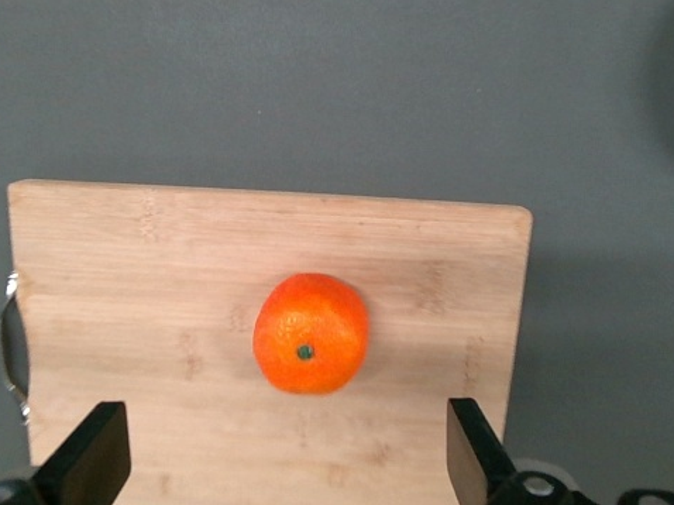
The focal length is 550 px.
Would you advise leaving a bigger empty area for the board at x=145, y=282 than for the orange at x=312, y=325 on a desk? yes
Which way should the camera turn, left or right, for the board at x=145, y=282 to leave the frame before whatever is at the centre of the current view does? right
To move the board at x=145, y=282 toward the frame edge it is already nearest, should the wrist yaw right or left? right
Which would be more likely to stick out past the edges of a small coaster if placed on it, the board at x=145, y=282 or the orange at x=312, y=325? the board
